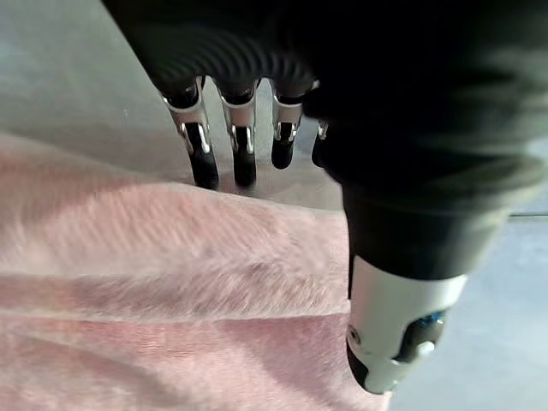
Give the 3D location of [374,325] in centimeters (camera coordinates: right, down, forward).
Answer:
(3.2, 3.5, 9.1)

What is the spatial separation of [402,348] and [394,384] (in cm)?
4.5

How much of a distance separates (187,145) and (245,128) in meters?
0.033

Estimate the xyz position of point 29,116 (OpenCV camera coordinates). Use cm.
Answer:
(-15.6, -6.5, 16.7)

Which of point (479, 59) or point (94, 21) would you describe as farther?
point (94, 21)

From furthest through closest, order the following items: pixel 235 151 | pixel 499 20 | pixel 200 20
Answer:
pixel 235 151
pixel 200 20
pixel 499 20

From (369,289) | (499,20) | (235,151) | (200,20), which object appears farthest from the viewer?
(235,151)

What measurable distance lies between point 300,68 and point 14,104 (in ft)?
0.652

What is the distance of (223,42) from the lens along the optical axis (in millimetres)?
65

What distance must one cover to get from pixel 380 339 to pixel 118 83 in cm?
20.8

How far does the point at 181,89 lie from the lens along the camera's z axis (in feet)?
0.340

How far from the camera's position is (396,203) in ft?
0.181

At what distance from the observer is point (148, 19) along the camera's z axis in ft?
0.197

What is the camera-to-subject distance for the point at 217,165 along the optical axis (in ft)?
0.614

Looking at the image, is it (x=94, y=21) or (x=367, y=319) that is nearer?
(x=367, y=319)

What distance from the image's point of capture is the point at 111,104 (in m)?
0.173

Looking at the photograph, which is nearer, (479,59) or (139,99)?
(479,59)

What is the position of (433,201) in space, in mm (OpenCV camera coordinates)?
(30, -4, 52)

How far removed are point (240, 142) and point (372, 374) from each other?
0.446 feet

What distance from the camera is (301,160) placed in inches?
7.85

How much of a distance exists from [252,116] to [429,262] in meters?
0.119

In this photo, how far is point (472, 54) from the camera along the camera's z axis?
0.131ft

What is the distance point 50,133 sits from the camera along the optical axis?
0.549 ft
